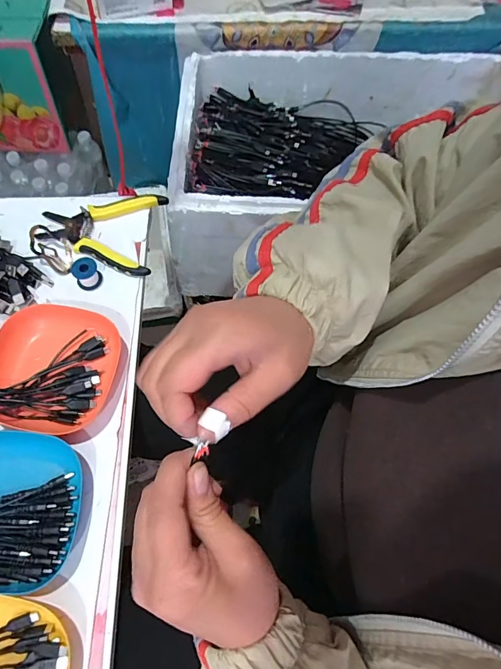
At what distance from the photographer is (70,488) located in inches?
13.82

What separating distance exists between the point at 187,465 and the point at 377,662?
0.16 m

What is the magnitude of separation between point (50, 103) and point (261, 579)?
979mm

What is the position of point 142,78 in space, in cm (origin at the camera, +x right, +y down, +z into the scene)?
(-20.1, -44.2, 73.4)

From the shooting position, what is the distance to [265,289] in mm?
268

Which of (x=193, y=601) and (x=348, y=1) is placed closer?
(x=193, y=601)

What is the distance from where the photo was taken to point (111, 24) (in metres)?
0.65

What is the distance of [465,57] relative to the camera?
0.75m

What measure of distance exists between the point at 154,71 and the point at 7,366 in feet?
1.94

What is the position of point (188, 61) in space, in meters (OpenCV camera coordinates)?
(-0.114, -0.440, 0.703)

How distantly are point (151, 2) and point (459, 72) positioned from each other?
0.51 meters

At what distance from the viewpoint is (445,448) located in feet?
0.78

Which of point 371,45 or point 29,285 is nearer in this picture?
point 29,285

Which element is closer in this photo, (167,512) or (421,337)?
(167,512)

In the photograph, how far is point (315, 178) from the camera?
0.68 m

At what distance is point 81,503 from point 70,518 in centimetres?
1.6

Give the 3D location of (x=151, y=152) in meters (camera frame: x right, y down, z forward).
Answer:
(-0.223, -0.375, 0.872)

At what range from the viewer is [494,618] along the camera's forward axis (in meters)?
0.19

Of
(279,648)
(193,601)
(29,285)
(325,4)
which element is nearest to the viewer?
(193,601)

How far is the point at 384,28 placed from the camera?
70.5 centimetres

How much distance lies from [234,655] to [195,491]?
9.0 cm

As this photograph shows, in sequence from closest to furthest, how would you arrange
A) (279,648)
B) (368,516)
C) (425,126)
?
(279,648)
(368,516)
(425,126)

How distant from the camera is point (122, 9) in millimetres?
660
